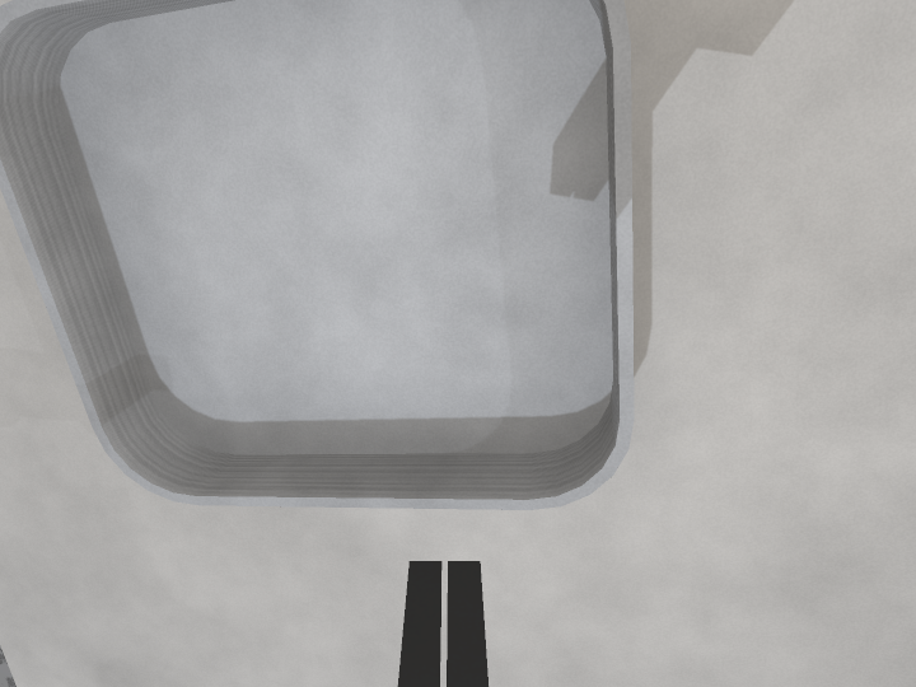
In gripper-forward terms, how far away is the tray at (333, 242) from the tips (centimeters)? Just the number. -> 10.4
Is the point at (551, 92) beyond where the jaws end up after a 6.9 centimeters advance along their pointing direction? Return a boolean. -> true
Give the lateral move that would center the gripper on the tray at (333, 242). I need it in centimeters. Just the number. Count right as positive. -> -3.6
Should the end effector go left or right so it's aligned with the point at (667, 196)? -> right
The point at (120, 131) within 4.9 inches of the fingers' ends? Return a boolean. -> false
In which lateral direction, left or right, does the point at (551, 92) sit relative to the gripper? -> right
